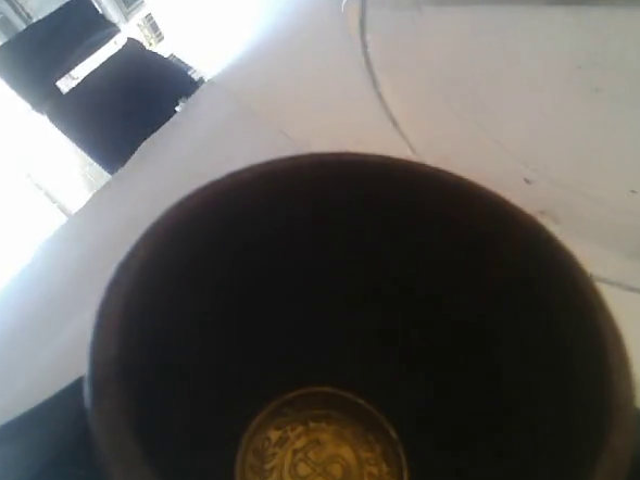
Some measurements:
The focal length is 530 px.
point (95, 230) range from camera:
653 millimeters
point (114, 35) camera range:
1149 millimeters
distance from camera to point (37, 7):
1722 millimeters
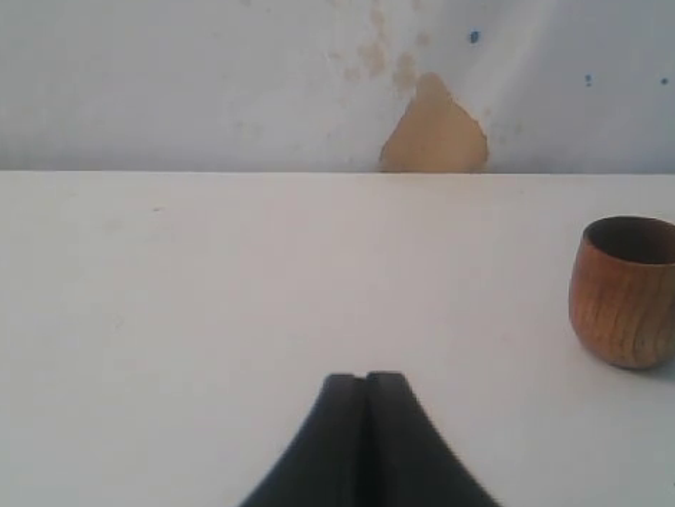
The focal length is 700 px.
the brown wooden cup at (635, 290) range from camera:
346 millimeters
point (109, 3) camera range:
618 millimeters
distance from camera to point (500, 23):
593 millimeters
